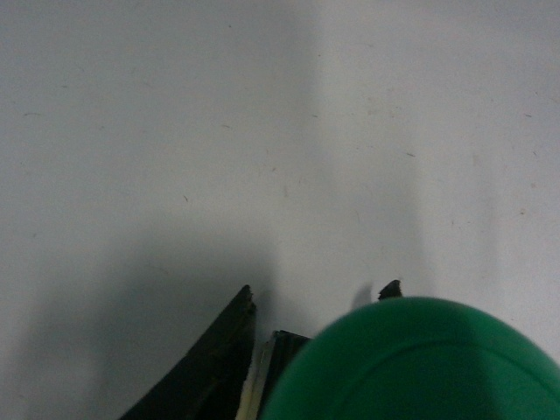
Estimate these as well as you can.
### How far away does pixel (349, 256) sit from the point where this was shot?
112 mm

### Along the viewing direction, how far away is pixel (461, 276)?
119 mm

### Along the viewing direction, how far away is the green button at (412, 362)?
59 mm

### Check whether the distance from the camera to pixel (230, 83) is below 200 mm. (Y/N)
Y

### Estimate depth: pixel (156, 189).
106 mm

